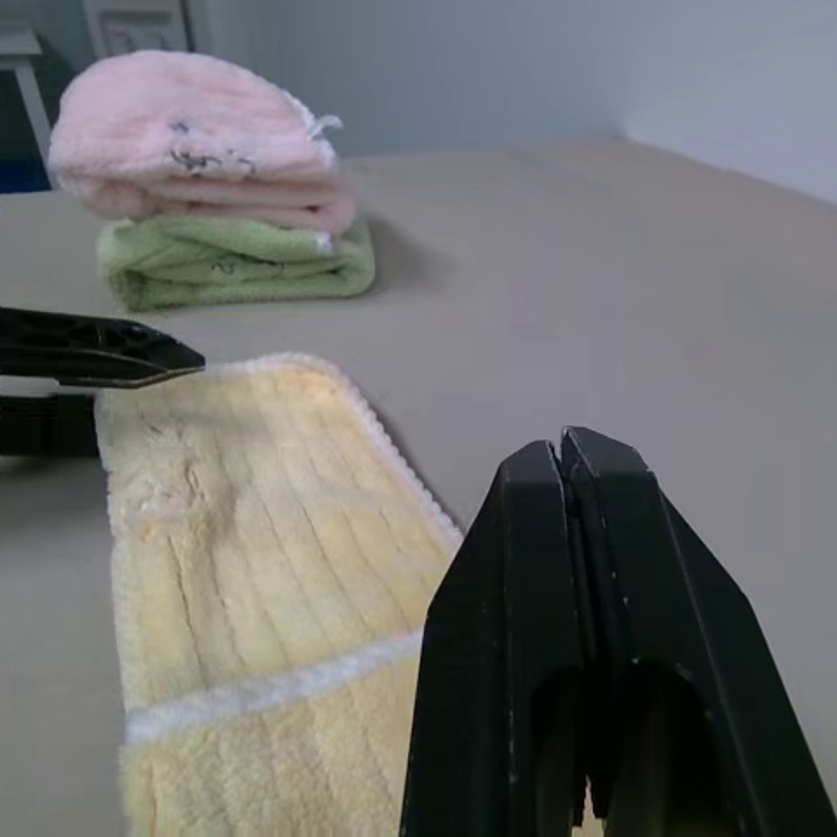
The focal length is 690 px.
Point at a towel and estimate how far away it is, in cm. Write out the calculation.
Pixel: (161, 262)
Opposite edges: (100, 267), (370, 248)
Apparent size = sqrt((370 - 100)^2 + (267 - 248)^2) = 271 px
Real size ≈ 16.2 cm
Distance from the camera = focal length * real size / apparent size = 690 * 16.2 / 271 = 41.2 cm
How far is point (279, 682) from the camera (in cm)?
19.6
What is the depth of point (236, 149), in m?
0.40
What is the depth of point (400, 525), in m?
0.26
